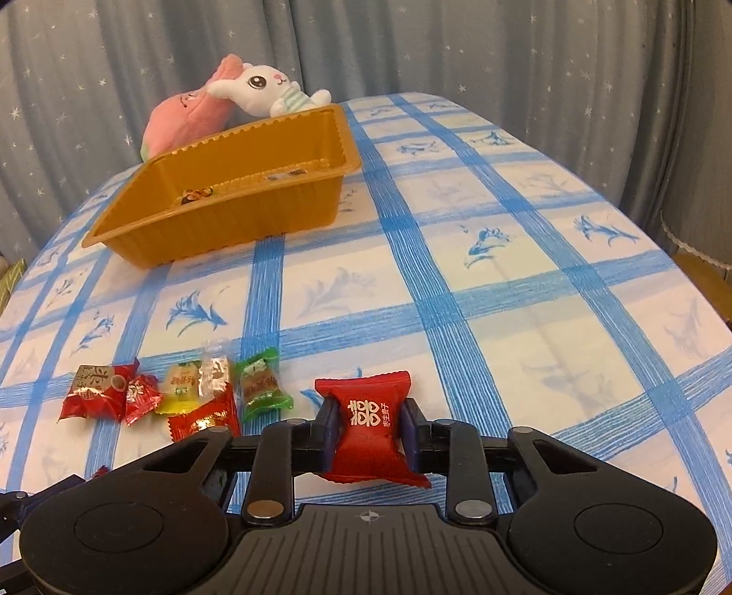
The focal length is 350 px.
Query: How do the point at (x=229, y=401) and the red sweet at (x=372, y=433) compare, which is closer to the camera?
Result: red sweet at (x=372, y=433)
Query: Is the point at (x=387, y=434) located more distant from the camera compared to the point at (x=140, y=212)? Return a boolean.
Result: false
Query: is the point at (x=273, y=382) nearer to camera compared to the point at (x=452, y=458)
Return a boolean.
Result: false
